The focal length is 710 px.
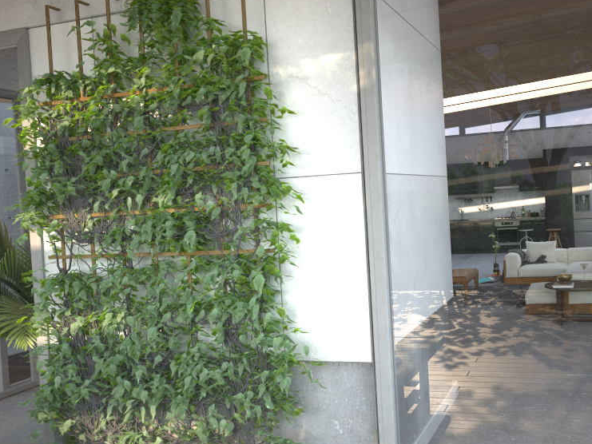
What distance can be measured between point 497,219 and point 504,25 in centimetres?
88

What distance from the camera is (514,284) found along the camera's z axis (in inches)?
127

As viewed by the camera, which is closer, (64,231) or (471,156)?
(471,156)

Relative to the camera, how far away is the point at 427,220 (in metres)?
3.36

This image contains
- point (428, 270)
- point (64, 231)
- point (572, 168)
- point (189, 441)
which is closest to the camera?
point (572, 168)

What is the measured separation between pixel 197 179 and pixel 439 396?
63.2 inches

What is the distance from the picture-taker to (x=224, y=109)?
12.2 ft

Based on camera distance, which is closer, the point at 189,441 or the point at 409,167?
the point at 409,167

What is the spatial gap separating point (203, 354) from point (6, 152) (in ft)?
5.85

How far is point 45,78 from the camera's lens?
12.8ft

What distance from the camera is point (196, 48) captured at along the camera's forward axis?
362 cm

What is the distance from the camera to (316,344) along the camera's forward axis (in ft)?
11.8

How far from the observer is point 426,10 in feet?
10.9

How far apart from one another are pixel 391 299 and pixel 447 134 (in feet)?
2.77

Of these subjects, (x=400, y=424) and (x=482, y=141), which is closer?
(x=482, y=141)

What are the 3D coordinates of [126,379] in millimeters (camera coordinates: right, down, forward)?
(-909, 849, 3867)

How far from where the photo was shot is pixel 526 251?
3.19 m

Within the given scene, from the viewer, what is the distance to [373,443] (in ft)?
11.7

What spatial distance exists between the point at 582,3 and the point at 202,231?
209cm

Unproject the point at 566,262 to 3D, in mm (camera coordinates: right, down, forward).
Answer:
(1212, 181, 3127)

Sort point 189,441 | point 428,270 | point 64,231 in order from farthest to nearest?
point 64,231 → point 189,441 → point 428,270

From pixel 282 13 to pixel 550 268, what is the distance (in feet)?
5.93

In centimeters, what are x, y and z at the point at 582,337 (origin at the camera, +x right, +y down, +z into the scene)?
(128, 52, 312)
